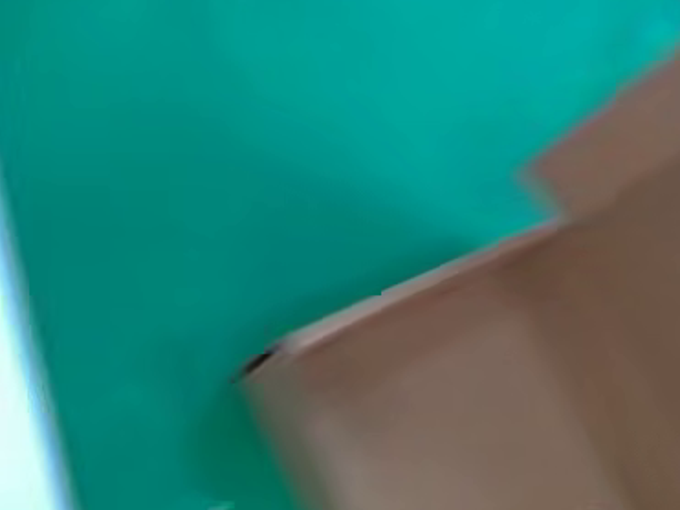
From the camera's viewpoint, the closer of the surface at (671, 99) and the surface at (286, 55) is the surface at (671, 99).
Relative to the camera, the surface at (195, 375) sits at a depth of 28cm.
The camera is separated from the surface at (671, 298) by 25cm.
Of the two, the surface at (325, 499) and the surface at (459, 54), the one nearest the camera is the surface at (325, 499).
